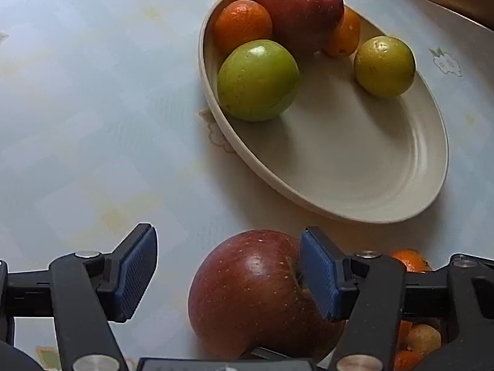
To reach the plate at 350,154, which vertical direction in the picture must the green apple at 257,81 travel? down
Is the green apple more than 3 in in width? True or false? false
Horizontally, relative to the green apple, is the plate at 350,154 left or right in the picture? right
